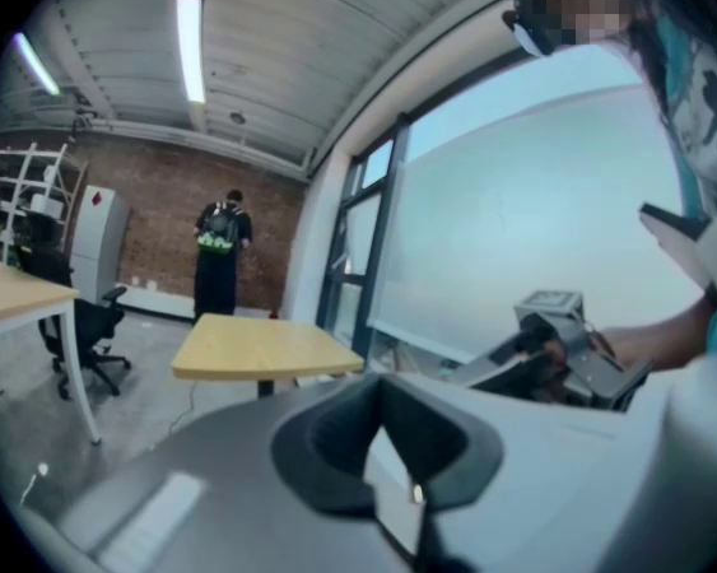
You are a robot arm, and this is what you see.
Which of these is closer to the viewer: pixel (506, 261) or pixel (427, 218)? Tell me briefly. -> That's pixel (506, 261).
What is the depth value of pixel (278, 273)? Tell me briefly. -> Roughly 2.83 meters.
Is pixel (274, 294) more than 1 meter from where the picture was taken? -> yes
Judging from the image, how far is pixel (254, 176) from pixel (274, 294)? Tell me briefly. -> About 1.80 meters apart.
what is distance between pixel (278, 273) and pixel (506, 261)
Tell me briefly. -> Around 2.83 meters, point to point.
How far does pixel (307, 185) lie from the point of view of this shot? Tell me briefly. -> It's roughly 2.76 meters from the lens.
